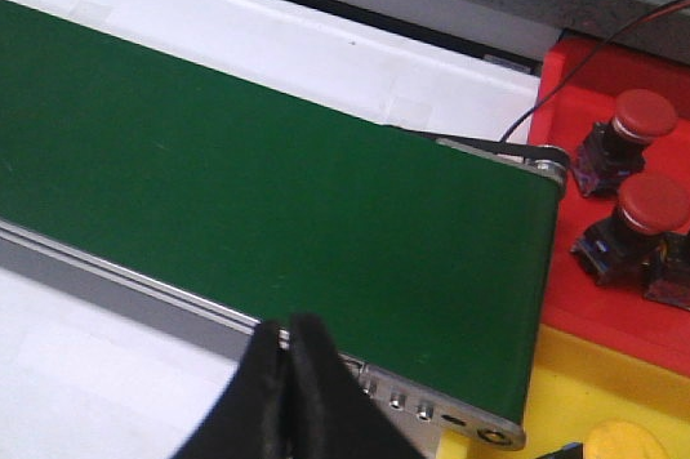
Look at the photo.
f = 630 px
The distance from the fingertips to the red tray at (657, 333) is 14.3 inches.
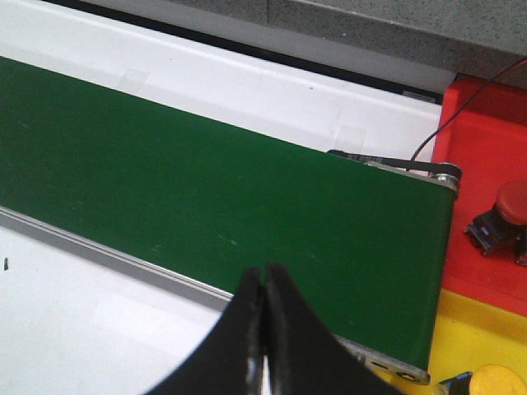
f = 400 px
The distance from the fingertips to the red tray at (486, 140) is 16.7 inches.
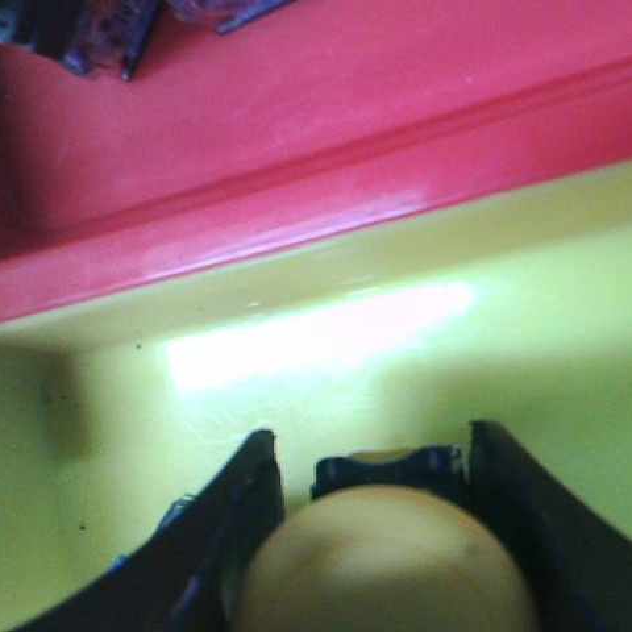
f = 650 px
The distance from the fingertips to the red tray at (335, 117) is 3.6 inches.
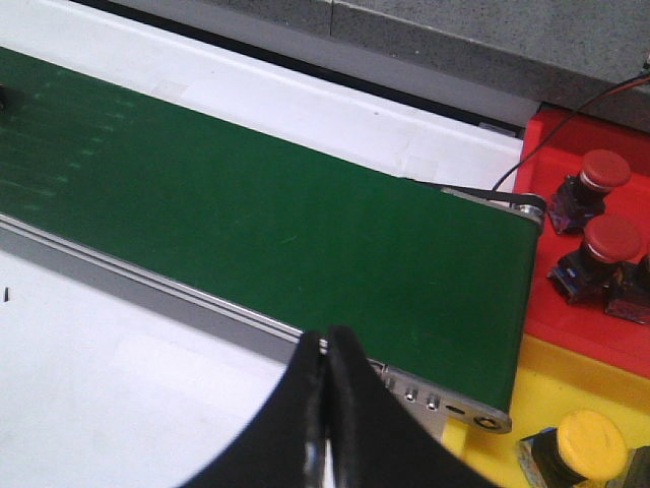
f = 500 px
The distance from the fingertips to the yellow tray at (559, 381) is 12.6 inches.
